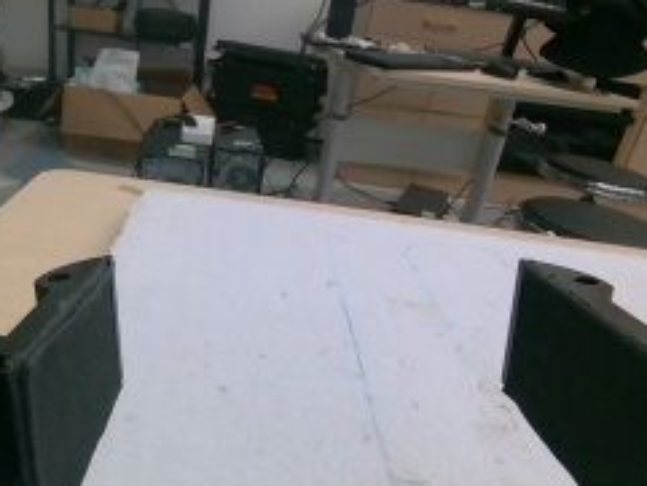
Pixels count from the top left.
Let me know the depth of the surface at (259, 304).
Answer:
0.30 m
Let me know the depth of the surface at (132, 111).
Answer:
2.36 m
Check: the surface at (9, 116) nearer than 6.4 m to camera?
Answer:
yep
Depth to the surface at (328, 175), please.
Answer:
1.91 m
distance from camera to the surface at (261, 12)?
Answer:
3.06 m
